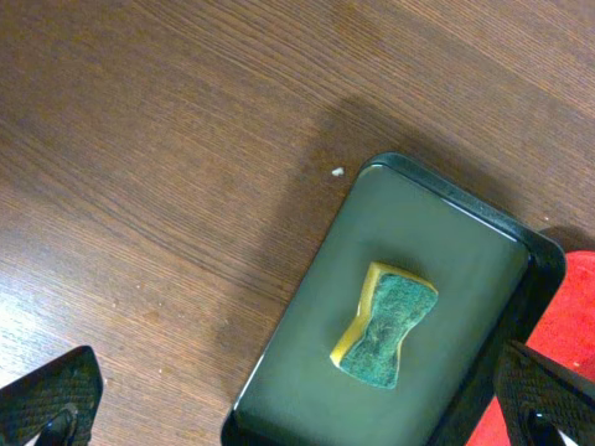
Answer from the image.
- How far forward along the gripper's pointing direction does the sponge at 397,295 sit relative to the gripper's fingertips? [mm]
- Approximately 194 mm
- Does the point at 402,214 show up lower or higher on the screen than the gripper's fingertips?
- Higher
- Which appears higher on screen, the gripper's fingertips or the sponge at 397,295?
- The sponge at 397,295
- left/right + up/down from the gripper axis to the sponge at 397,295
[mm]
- 77 mm right, then 121 mm down
